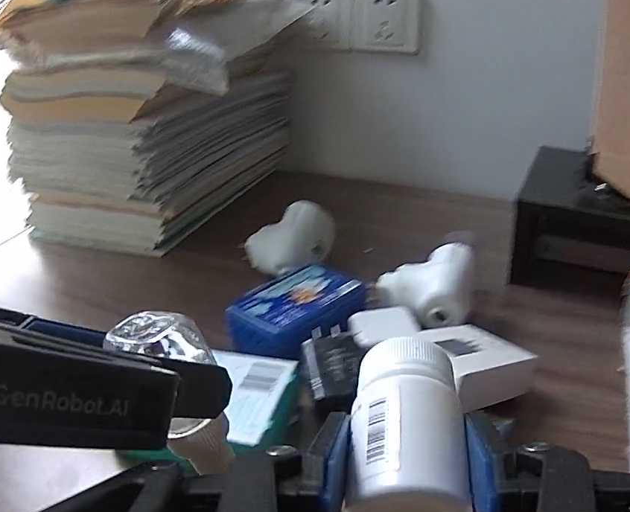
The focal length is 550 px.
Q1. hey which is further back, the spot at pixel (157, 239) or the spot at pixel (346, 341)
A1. spot at pixel (157, 239)

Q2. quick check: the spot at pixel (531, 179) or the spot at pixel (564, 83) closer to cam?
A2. spot at pixel (531, 179)

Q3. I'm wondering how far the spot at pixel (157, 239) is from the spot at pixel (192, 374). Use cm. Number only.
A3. 37.8

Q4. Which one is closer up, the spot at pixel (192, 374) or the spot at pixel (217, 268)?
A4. spot at pixel (192, 374)

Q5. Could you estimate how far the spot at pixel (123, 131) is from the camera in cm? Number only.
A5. 47.6

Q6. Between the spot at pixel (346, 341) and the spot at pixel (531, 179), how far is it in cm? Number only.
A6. 24.4

